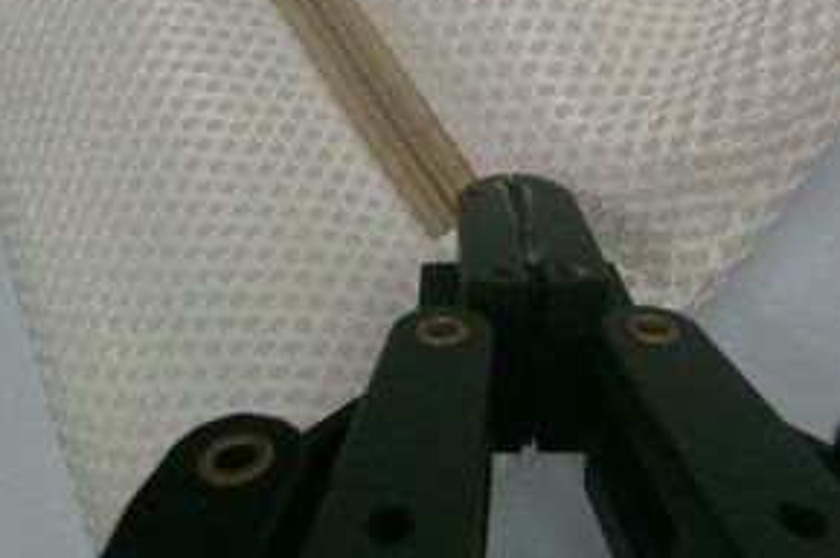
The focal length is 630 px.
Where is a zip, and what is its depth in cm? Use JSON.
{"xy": [338, 50], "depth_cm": 12.8}
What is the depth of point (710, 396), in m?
0.061
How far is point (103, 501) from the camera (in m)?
0.097
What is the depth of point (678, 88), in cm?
10.3
